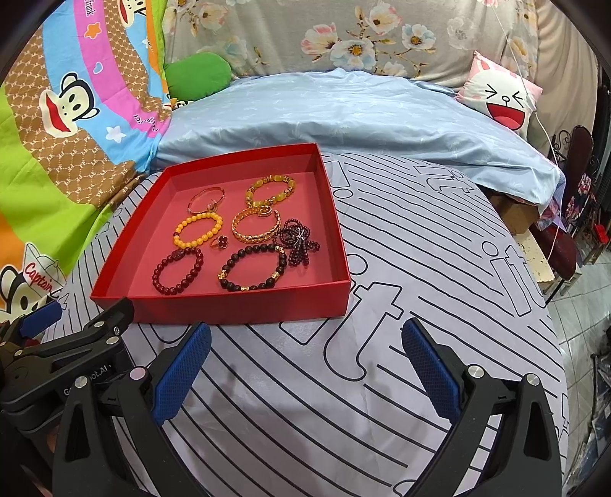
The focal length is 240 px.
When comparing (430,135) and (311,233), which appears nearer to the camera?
(311,233)

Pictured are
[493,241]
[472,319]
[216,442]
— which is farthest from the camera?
[493,241]

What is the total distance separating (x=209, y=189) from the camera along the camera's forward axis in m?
0.33

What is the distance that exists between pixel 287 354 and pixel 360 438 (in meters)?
0.09

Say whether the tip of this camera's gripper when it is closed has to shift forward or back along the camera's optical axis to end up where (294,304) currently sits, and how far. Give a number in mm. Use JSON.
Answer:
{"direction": "forward", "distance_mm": 36}

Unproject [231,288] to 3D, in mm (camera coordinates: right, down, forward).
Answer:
(-68, 28, 206)

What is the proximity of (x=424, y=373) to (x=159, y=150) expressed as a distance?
2.082ft

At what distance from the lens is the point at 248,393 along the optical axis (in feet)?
0.50

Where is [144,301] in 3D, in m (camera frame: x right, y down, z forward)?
(-0.128, 0.034, 0.153)

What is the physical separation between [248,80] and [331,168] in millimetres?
952

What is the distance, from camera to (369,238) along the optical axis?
0.804 ft

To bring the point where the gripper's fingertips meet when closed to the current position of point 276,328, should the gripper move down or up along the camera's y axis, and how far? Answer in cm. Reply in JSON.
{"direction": "down", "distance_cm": 2.2}

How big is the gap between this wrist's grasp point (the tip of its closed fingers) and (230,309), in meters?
0.07

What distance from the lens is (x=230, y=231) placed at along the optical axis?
0.27m

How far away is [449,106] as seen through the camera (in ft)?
2.07

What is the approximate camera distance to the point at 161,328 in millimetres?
187

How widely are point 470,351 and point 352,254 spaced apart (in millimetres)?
146

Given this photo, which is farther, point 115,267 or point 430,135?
point 430,135

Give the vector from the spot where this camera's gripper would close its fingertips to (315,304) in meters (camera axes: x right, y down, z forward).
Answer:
(0.005, -0.003, 0.038)

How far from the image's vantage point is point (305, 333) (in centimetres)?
18.3

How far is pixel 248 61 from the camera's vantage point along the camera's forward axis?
2.793ft

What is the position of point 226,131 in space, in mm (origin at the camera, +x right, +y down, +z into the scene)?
(-173, -270, 436)

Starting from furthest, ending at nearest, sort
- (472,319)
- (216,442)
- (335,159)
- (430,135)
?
(430,135) > (335,159) > (472,319) > (216,442)

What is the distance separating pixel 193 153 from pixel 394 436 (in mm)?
594

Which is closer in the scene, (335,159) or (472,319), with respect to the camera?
(472,319)

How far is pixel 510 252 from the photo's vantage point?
0.22 m

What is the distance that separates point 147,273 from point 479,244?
15.41 inches
